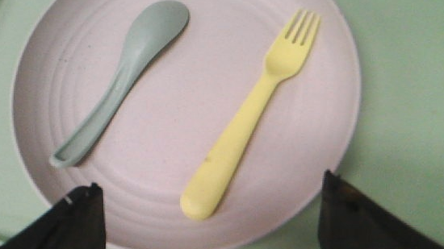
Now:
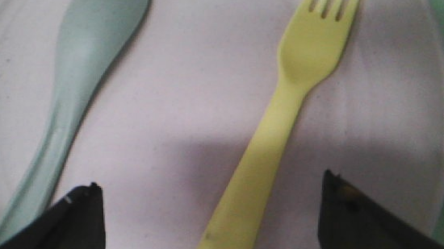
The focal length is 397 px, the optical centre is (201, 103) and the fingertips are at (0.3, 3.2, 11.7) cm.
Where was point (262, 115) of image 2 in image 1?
[250, 91]
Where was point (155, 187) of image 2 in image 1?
[174, 131]
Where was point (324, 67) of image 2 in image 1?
[291, 70]
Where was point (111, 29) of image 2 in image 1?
[161, 34]
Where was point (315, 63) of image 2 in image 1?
[285, 67]
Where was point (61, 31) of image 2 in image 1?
[128, 33]
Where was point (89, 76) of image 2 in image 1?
[142, 60]
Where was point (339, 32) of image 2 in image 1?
[302, 52]
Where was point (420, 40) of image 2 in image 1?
[347, 61]
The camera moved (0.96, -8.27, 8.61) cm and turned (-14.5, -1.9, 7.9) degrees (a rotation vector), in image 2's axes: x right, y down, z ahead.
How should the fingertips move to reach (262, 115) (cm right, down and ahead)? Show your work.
Same point in image 1: (250, 91)
Lens distortion: small
With the camera's turn undone = (250, 91) rotated by (14.5, 1.9, -7.9) degrees = (256, -21)
Shift in y = -21 - 115 = -136 px
Pixels from centre = -21 - 103 = -124 px
Depth = (focal length * move down - pixels from centre * move ahead) / shift = (397 * (-8.27) - (-124) * 8.61) / (-136) = (-3283.19 - (-1067.64)) / (-136) = -2215.55 / (-136) = 16.3 cm
Right of the camera = (x - centre x) * depth / focal length = (262 - 201) * 16.3 / 397 = 2.5 cm
Down from the camera = (y - centre y) * depth / focal length = (115 - 103) * 16.3 / 397 = 0.5 cm
From the fingertips = (right, down, depth) - fingertips = (2.5, 0.5, 16.3) - (0.3, 3.2, 11.7) = (2.2, -2.7, 4.6) cm
Would the fingertips close on that exact spot? no
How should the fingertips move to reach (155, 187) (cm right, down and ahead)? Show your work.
Same point in image 1: (174, 131)
Lens distortion: small
With the camera's turn undone = (174, 131) rotated by (14.5, 1.9, -7.9) degrees = (184, 33)
Shift in y = 33 - 187 = -154 px
Pixels from centre = 33 - 103 = -70 px
Depth = (focal length * move down - pixels from centre * move ahead) / shift = (397 * (-8.27) - (-70) * 8.61) / (-154) = (-3283.19 - (-602.7)) / (-154) = -2680.49 / (-154) = 17.4 cm
Right of the camera = (x - centre x) * depth / focal length = (155 - 201) * 17.4 / 397 = -2.0 cm
Down from the camera = (y - centre y) * depth / focal length = (187 - 103) * 17.4 / 397 = 3.7 cm
From the fingertips = (right, down, depth) - fingertips = (-2.0, 3.7, 17.4) - (0.3, 3.2, 11.7) = (-2.3, 0.5, 5.7) cm
Would the fingertips close on that exact spot? no
